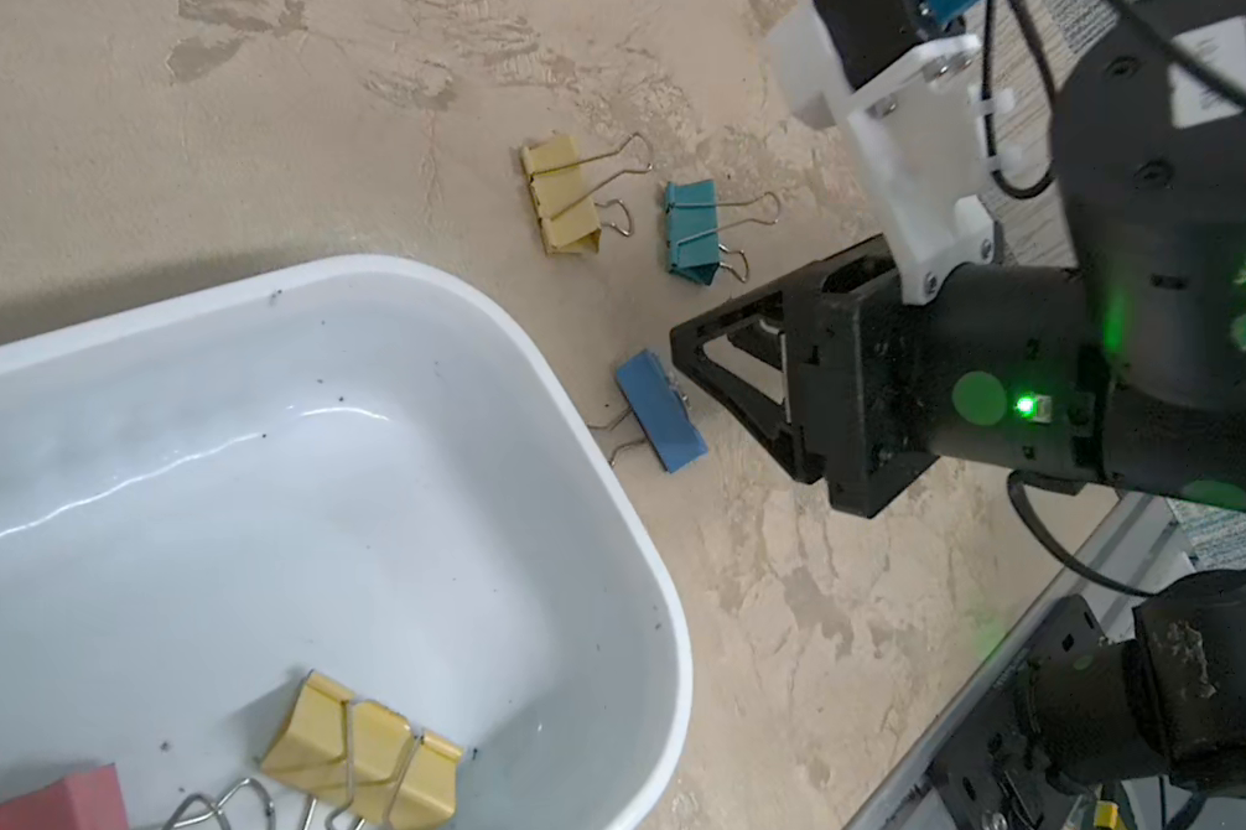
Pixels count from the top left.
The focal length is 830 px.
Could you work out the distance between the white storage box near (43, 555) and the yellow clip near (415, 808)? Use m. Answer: 0.114
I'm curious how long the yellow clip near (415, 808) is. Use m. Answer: 0.051
